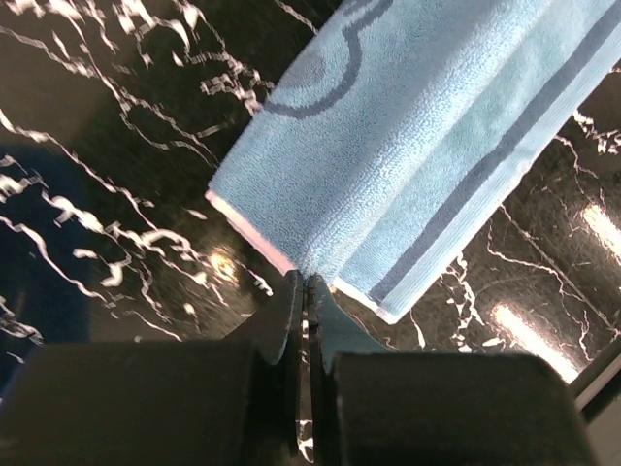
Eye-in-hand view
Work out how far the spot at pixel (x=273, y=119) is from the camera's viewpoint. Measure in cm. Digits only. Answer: 20.0
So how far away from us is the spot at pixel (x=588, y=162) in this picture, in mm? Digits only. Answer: 251
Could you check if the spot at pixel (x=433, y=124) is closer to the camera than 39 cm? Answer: yes
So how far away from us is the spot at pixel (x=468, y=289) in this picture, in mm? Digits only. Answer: 258
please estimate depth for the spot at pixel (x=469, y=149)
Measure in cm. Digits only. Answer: 22.9
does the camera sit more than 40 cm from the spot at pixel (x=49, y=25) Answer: no
